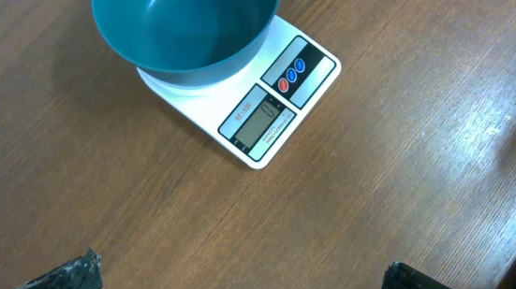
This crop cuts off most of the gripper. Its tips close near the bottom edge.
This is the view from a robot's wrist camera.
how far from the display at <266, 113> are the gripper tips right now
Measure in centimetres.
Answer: 24.6 centimetres
